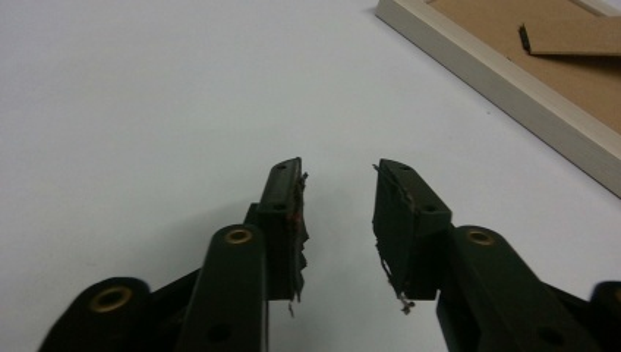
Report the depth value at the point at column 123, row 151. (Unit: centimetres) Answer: 15.6
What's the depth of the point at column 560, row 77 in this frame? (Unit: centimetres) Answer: 22.9
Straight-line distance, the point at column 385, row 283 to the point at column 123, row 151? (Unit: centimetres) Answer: 13.9
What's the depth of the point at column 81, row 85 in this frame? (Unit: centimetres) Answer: 17.3
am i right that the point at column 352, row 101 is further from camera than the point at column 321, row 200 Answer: yep
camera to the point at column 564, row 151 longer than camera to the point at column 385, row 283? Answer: yep
